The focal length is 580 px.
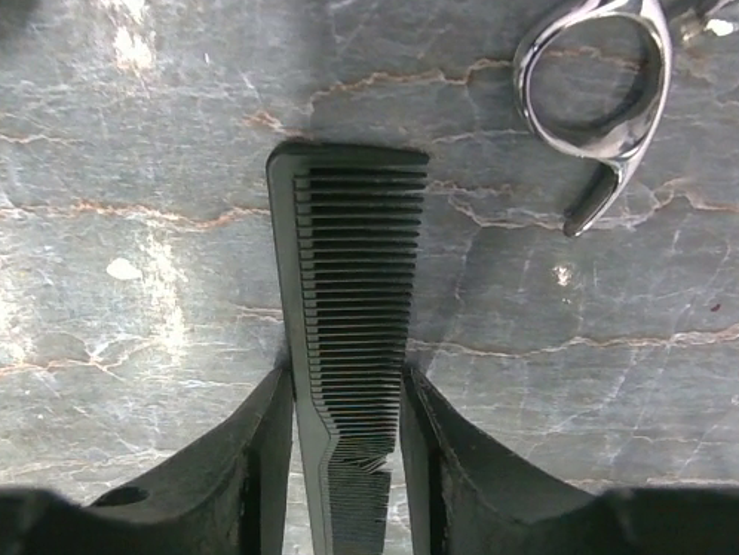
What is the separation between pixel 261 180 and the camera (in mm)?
108

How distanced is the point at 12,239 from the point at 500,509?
0.109 metres

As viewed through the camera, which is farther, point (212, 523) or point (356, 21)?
point (356, 21)

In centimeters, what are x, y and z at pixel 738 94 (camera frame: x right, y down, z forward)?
(6.1, -3.0, 9.7)

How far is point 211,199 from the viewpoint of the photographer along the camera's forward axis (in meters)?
0.111

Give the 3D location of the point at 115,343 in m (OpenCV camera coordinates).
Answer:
(-0.062, 0.016, 0.140)

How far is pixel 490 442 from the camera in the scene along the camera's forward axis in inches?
3.73

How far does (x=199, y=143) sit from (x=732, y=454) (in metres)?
0.176

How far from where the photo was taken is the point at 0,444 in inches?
6.78

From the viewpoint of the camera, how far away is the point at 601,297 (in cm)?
12.9

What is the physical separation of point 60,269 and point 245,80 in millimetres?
62

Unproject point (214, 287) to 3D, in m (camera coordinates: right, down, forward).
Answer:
(-0.034, 0.002, 0.127)

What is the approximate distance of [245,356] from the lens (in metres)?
0.143

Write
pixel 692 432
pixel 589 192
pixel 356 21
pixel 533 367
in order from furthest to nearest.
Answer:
1. pixel 692 432
2. pixel 533 367
3. pixel 589 192
4. pixel 356 21

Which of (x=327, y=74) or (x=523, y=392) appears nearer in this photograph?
(x=327, y=74)

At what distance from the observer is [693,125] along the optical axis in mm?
101

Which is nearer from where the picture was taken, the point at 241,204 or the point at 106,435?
the point at 241,204

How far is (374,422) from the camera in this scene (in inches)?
6.22

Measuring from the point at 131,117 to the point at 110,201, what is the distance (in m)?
0.019

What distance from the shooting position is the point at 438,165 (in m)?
0.106

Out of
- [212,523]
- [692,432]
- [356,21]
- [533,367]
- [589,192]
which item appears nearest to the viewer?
[212,523]

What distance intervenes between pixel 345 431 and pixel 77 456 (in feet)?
0.287

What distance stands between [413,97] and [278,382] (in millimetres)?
69
